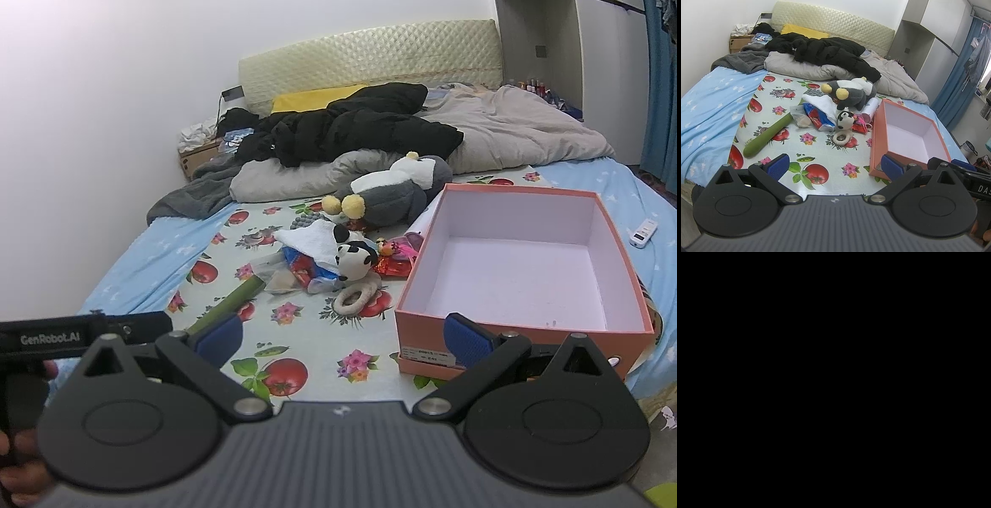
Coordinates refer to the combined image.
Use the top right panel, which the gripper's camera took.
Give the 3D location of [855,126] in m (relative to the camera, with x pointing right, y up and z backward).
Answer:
(0.084, -0.017, -0.613)

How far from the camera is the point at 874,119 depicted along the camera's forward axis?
0.644m

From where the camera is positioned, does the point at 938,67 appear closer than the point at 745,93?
No

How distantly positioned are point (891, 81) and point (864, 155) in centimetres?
70.1

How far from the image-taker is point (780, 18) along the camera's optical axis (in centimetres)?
154.3

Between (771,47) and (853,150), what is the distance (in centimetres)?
99.7

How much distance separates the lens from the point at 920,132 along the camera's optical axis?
2.220 ft

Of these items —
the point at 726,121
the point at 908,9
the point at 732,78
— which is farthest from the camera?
the point at 908,9

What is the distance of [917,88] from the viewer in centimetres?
119.9

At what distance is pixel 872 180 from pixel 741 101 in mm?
590

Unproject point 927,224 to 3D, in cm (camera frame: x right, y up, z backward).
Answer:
(3.5, -3.9, -3.6)

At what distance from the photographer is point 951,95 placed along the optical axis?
195.0 centimetres

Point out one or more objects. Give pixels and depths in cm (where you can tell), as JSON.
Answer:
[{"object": "grey penguin plush", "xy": [855, 93], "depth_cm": 64.4}, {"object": "small panda toy", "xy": [845, 120], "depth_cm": 50.8}, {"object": "orange box", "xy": [940, 139], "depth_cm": 52.0}, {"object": "green roll", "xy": [768, 133], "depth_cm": 42.7}, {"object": "white cloth", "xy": [824, 102], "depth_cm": 55.8}, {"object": "pale ring", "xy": [843, 136]}]

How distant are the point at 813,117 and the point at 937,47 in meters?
2.204

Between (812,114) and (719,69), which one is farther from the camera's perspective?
(719,69)

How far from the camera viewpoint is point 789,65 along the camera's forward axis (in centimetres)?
81.6

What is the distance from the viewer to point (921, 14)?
4.147 ft

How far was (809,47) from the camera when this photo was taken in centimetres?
81.3
